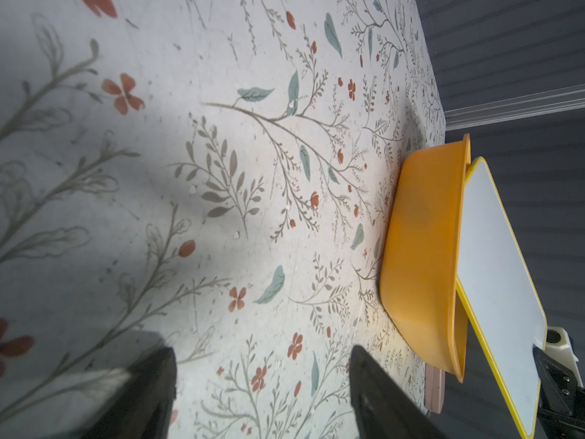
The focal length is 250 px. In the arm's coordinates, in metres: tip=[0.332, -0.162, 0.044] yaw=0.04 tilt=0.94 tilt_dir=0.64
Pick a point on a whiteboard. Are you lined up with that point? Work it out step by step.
Whiteboard: pixel (498, 293)
Spot straight below the gripper: (216, 336)
Gap right in the picture ≈ 0.356 m
Gap up in the picture ≈ -0.036 m, after correcting for the viewing angle (in raw pixels, the point is above the landing spot)
Picture right, in the arm's axes = (cos(yaw), sin(yaw)) = (cos(0.04), sin(0.04)) = (0.999, 0.040)
Picture up, in the arm's axes = (-sin(yaw), cos(yaw)) = (-0.040, 0.999)
Move = gap right × picture right + gap up × picture up = 0.356 × (0.999, 0.040) + (-0.036) × (-0.040, 0.999) = (0.357, -0.022) m
New position = tip + move = (0.332, -0.162) + (0.357, -0.022) = (0.689, -0.184) m
Length of the move = √(0.357² + (-0.022)²) = 0.358 m
Lined up (within 0.02 m)? 0.358 ≥ 0.02, so no
